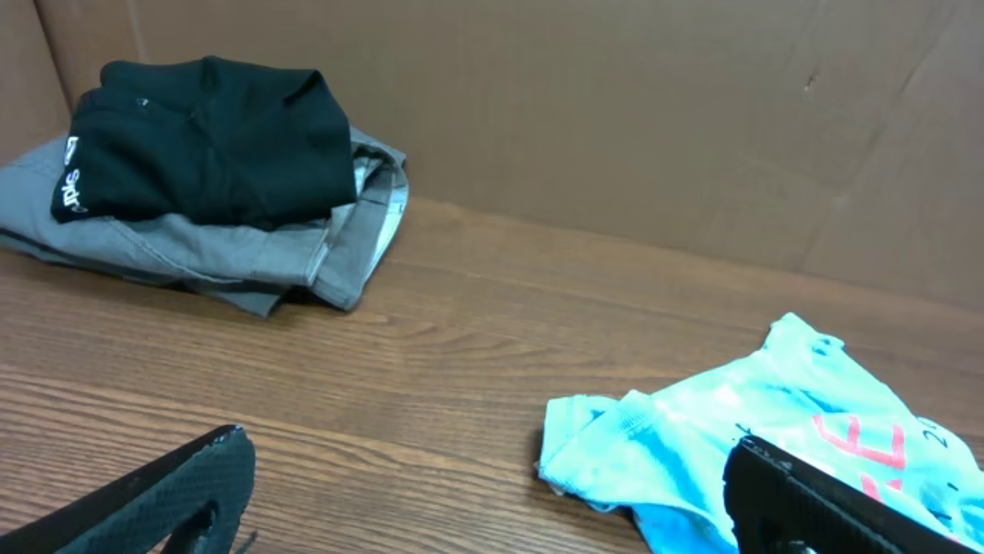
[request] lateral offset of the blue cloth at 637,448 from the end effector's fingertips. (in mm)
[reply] 84 right
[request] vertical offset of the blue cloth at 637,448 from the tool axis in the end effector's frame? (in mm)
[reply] 143 down
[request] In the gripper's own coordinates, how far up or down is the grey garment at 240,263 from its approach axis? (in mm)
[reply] 68 down
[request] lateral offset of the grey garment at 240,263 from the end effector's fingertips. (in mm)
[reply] 172 left
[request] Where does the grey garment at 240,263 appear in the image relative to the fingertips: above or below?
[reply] above
